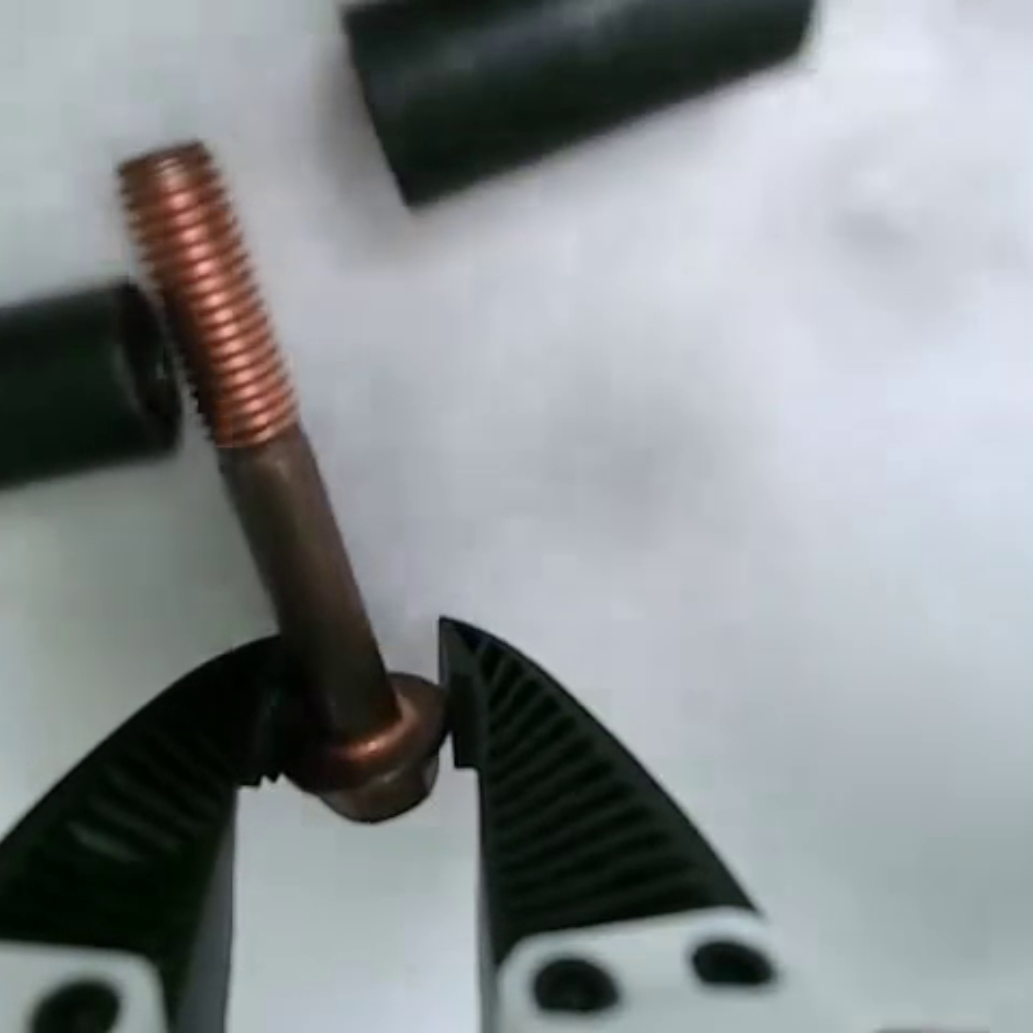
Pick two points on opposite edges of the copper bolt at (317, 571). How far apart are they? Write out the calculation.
Physical size ≈ 7.9 cm
Edges: (194, 142), (388, 818)
Apparent size = √((388 − 194)² + (818 − 142)²) = 703 px
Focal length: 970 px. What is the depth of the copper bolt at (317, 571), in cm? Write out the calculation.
Distance = focal length × physical size / apparent size = 970 × 7.9 / 703 = 10.9 cm
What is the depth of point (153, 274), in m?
0.097
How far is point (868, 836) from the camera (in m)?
0.163
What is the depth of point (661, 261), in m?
0.106
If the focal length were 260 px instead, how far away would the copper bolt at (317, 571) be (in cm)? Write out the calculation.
Distance = focal length × physical size / apparent size = 260 × 7.9 / 703 = 2.9 cm
